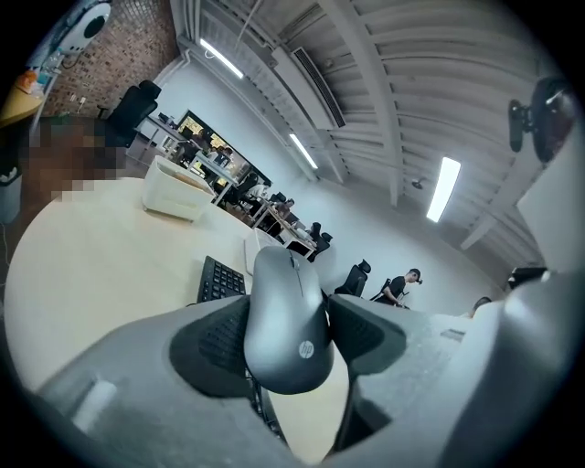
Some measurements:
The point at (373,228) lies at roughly 284 centimetres from the camera.
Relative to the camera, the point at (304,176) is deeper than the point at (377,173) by 217 centimetres.
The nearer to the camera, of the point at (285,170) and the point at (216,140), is the point at (216,140).
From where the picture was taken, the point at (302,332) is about 7 centimetres away.
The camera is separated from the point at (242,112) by 301 centimetres.
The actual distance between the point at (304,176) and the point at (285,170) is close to 78 centimetres.
